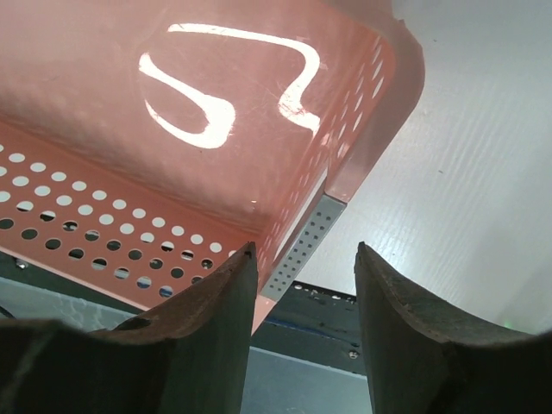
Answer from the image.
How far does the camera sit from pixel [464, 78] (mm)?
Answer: 178mm.
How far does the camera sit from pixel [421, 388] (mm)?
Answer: 61mm.
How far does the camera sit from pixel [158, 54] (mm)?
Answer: 216mm.
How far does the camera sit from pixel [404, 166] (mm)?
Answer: 219mm.
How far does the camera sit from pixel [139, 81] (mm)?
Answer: 230mm.
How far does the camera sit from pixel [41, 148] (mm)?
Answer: 282mm.
